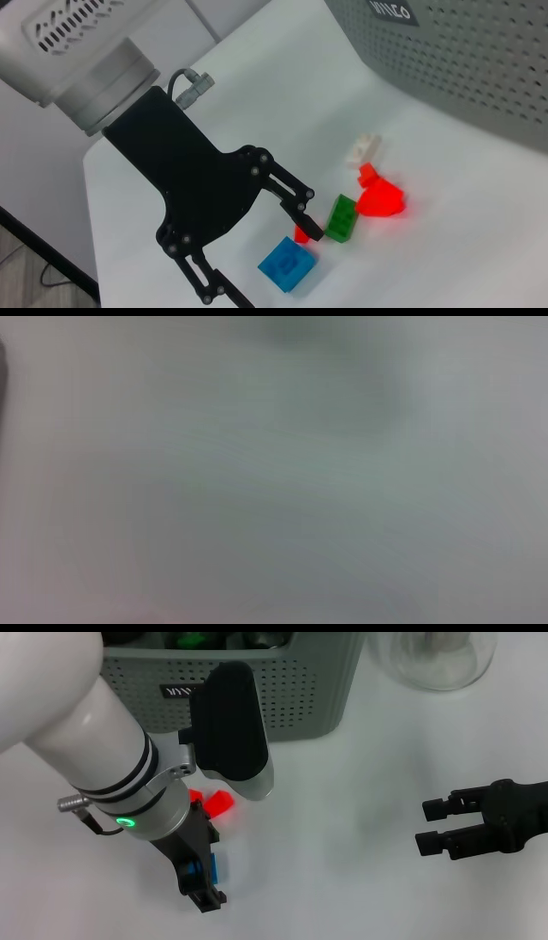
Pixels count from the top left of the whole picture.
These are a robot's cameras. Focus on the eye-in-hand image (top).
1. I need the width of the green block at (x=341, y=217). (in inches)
0.7 inches.
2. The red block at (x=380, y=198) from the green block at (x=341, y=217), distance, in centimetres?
3.2 centimetres.
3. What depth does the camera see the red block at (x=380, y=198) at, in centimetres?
39.0 centimetres.
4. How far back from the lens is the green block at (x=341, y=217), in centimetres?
40.2 centimetres.
